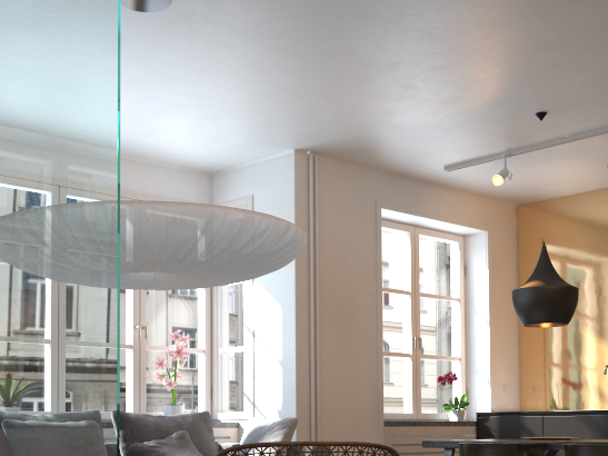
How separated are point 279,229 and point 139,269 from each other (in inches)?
24.7

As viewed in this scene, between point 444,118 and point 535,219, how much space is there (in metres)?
2.77

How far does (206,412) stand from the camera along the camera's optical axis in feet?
22.5

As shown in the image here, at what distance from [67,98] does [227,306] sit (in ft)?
102

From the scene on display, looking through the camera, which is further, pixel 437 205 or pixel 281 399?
pixel 437 205

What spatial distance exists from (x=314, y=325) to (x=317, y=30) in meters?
2.56

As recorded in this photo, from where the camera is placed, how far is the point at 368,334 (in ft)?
25.0

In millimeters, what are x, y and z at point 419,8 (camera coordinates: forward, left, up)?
(5019, -553, 1046)

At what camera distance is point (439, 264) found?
5601cm

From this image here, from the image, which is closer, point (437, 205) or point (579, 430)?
point (579, 430)

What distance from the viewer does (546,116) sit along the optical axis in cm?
672

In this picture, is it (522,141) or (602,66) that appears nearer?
(602,66)

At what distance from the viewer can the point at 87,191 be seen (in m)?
2.78

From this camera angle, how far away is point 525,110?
21.6ft

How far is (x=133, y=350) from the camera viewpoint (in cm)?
718

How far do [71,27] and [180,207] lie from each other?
1.07 metres

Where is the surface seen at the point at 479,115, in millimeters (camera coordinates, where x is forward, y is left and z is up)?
(6663, -1136, 717)

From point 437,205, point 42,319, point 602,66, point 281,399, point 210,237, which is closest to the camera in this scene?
point 42,319

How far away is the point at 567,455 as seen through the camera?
17.2ft

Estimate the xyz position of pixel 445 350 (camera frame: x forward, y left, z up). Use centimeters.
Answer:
(5462, -782, -679)

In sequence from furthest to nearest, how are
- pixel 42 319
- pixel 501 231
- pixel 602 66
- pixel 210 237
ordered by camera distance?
pixel 501 231 → pixel 602 66 → pixel 210 237 → pixel 42 319

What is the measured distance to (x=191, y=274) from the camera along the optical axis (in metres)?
4.39

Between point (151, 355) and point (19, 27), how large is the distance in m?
52.9
